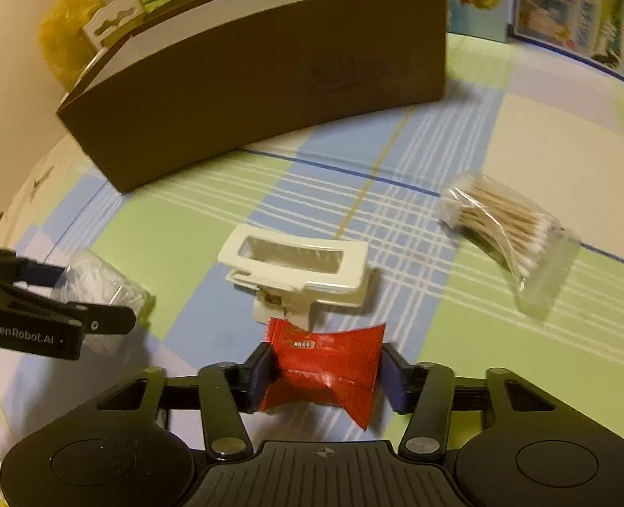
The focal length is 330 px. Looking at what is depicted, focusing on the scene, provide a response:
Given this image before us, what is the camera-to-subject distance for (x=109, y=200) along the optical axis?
0.303 metres

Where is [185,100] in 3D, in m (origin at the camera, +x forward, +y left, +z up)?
(0.236, 0.104, 0.126)

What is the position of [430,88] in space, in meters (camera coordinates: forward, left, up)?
(0.263, -0.106, 0.153)

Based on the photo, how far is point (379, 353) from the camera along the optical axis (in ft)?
0.453

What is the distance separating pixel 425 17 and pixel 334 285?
223 millimetres

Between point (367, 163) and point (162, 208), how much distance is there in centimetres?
17.9

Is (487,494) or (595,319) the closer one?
(487,494)

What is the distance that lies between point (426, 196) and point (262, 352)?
158 millimetres

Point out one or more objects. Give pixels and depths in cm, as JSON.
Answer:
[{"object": "red crinkled foil snack packet", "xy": [326, 369], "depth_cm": 13.2}]

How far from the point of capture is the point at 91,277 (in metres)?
0.202

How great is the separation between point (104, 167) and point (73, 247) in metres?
0.089

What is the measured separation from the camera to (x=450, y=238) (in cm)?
19.6

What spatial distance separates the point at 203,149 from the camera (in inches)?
11.12

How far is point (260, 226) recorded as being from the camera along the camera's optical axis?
0.770 feet

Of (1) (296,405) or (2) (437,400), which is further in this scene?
(1) (296,405)

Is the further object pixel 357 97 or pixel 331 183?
pixel 357 97

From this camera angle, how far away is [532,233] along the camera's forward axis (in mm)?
164

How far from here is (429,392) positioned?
0.257 feet
